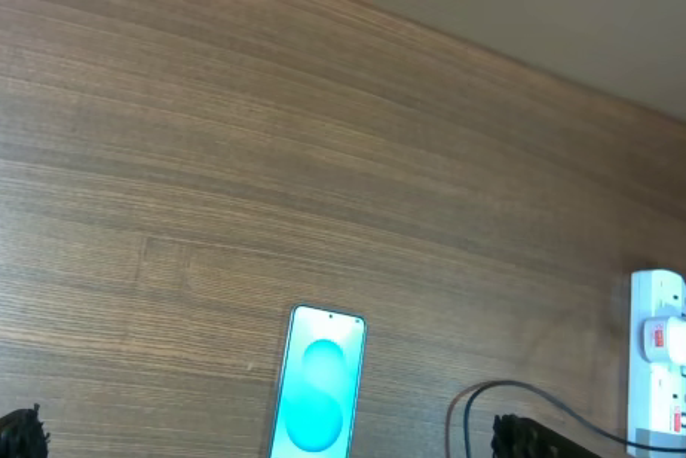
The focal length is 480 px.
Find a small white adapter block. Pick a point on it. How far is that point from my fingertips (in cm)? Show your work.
Where the fingertips would meet: pixel (274, 439), depth ~ 9.5 cm
Small white adapter block: pixel (658, 372), depth ~ 50.8 cm
Ahead = object depth - fingertip depth = 50.8 - 9.5 = 41.3 cm
Right of the fingertips ~ 40.6 cm
Down from the fingertips ~ 7.7 cm
Total distance = sqrt(ahead**2 + right**2 + down**2) = sqrt(41.3**2 + 40.6**2 + 7.7**2) = 58.4 cm
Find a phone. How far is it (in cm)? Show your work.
Location: (315, 411)
Edges: (278, 390), (356, 402)
Size in pixels = sqrt((356 - 278)**2 + (402 - 390)**2) = 79 px
Physical size ~ 7.0 cm
Distance from the camera = focal length * physical size / size in pixels = 480 * 7.0 / 79 = 42.5 cm
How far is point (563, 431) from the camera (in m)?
0.491
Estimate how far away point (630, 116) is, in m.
0.589
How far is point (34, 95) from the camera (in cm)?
39.0
